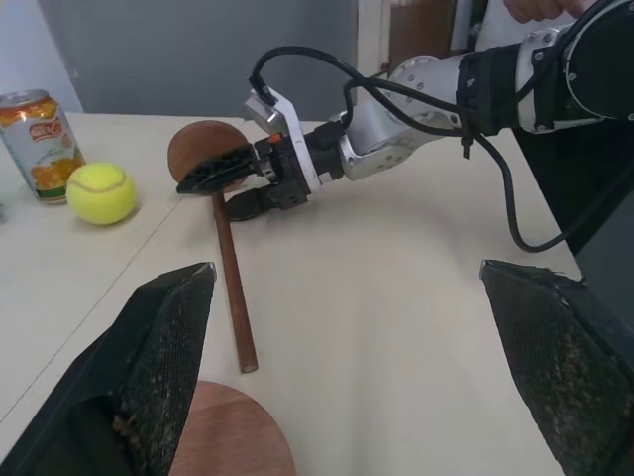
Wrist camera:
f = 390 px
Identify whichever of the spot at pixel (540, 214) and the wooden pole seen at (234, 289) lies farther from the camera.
spot at pixel (540, 214)
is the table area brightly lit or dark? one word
bright
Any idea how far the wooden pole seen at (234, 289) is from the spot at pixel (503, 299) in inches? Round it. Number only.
10
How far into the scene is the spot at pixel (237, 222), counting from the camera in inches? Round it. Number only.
16
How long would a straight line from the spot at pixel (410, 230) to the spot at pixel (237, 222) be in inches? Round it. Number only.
7
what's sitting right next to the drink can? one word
ball
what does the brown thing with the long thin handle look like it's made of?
dark brown wood
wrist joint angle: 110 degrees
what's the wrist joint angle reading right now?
the wrist joint angle reads 110 degrees.
